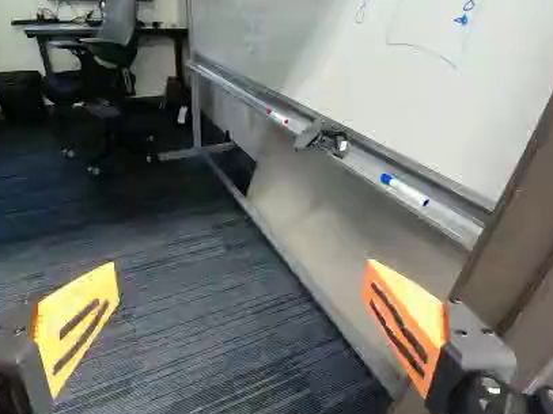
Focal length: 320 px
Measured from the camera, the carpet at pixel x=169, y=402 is 92 cm away.
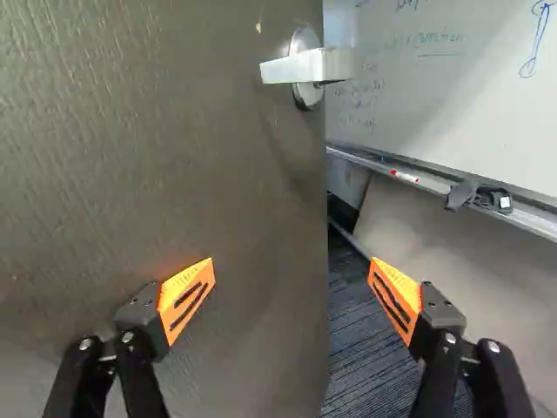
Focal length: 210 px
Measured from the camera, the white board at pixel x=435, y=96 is 64 cm away.
